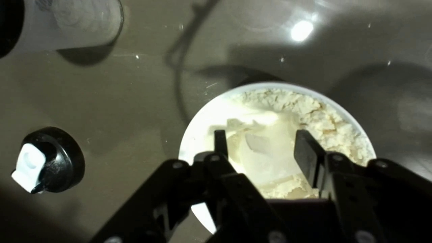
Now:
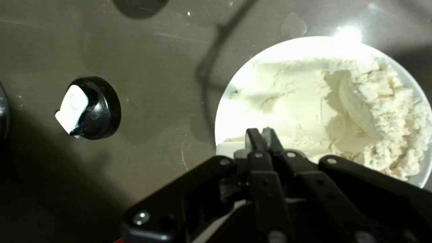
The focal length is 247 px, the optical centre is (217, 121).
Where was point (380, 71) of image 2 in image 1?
[321, 110]
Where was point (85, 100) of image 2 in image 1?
[42, 157]
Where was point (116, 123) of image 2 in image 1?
[81, 171]
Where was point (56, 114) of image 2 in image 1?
[12, 174]
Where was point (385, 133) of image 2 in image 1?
hidden
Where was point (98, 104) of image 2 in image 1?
[58, 157]
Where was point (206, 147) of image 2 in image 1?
hidden
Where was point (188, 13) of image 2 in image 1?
[136, 56]
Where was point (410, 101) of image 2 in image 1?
[350, 134]
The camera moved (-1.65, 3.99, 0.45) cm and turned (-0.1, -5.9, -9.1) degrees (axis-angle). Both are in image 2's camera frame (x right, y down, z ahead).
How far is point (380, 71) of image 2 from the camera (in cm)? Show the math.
In image 1: (321, 110)
Lens distortion: small
With the camera's turn undone = (321, 110) rotated by (0.1, 5.9, 9.1) degrees = (353, 129)
Parallax in y = 129 - 71 = 58 px
Pixels from centre = 129 - 121 = 8 px
Depth = (focal length * move down - pixels from centre * move ahead) / parallax = (247 * 3.99 - 8 * 0.45) / 58 = (985.53 - 3.6) / 58 = 981.93 / 58 = 16.9 cm
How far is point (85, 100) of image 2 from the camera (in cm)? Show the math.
In image 1: (42, 157)
Lens distortion: small
With the camera's turn undone = (42, 157) rotated by (0.1, 5.9, 9.1) degrees = (75, 130)
Parallax in y = 130 - 100 = 30 px
Pixels from centre = 130 - 121 = 9 px
Depth = (focal length * move down - pixels from centre * move ahead) / parallax = (247 * 3.99 - 9 * 0.45) / 30 = (985.53 - 4.05) / 30 = 981.48 / 30 = 32.7 cm
